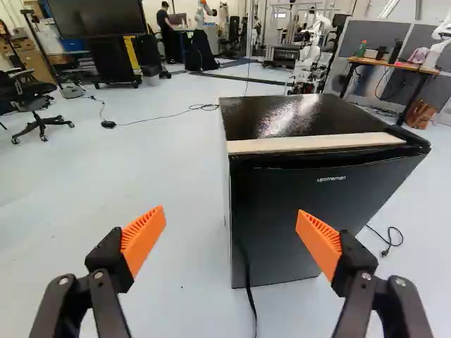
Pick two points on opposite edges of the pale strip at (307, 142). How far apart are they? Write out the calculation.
Physical size ~ 41.8 cm
Edge pixels: (226, 148), (397, 137)
Apparent size = sqrt((397 - 226)**2 + (148 - 137)**2) = 171 px
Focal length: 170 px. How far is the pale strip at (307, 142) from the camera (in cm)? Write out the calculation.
Distance from the camera = focal length * physical size / apparent size = 170 * 41.8 / 171 = 41.6 cm
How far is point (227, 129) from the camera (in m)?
0.438
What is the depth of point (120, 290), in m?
0.112
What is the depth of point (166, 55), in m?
5.317
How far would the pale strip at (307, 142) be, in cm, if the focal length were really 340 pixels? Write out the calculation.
Distance from the camera = focal length * physical size / apparent size = 340 * 41.8 / 171 = 83.1 cm
